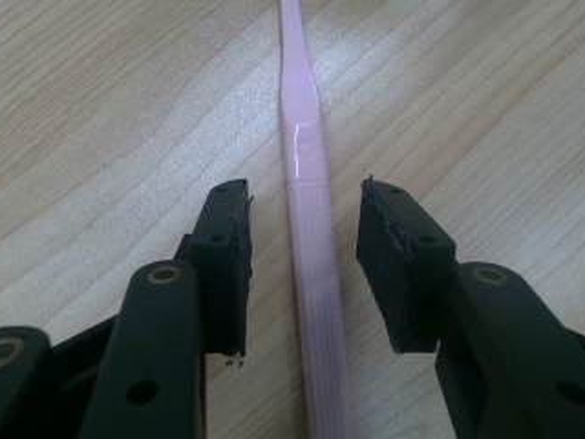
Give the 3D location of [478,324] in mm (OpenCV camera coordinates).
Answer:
(29, 17, 64)

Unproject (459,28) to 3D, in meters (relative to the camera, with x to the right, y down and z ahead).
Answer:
(0.054, -0.062, 0.130)

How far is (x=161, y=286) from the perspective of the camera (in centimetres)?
7.0

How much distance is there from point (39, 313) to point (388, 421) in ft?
0.37

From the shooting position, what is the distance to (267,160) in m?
0.12

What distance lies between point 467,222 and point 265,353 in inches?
2.98

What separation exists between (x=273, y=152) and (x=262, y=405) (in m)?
0.08

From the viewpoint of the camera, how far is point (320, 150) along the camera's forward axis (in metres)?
0.12

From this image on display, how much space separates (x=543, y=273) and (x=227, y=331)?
10.7cm

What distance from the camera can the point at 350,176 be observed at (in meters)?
0.12

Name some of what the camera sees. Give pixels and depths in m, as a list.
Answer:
- pink toothbrush (306, 238): 0.123 m

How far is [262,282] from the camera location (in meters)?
0.12

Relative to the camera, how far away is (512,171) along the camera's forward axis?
130 millimetres

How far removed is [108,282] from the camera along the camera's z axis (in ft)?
0.39

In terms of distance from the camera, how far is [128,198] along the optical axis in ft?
0.39
